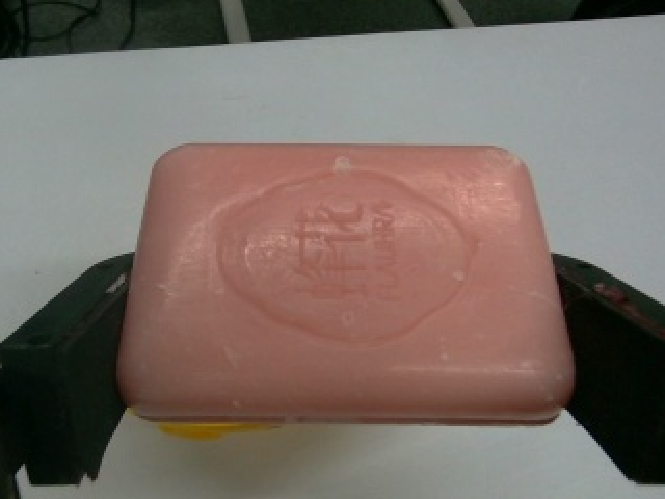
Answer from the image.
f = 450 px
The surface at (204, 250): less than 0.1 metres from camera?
yes

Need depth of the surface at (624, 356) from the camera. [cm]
7.4 centimetres

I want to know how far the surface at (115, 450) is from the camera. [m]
0.182 metres

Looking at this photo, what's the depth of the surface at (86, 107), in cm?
27.1 centimetres

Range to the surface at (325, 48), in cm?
33.7 centimetres

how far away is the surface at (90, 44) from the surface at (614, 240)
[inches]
55.7 inches

